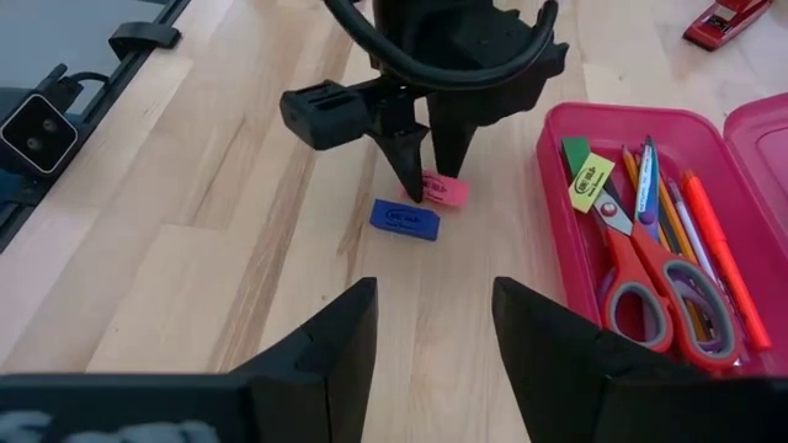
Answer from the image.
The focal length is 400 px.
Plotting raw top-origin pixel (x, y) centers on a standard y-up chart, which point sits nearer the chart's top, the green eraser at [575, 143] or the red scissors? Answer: The red scissors
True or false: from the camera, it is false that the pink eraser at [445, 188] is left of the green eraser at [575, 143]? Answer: False
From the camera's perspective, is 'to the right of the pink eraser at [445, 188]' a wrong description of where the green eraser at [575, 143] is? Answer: No
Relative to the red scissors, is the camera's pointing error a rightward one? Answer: No
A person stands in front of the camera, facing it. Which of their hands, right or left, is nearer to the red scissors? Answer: Left
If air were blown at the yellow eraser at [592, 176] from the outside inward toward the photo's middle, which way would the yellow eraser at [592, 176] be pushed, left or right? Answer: Left
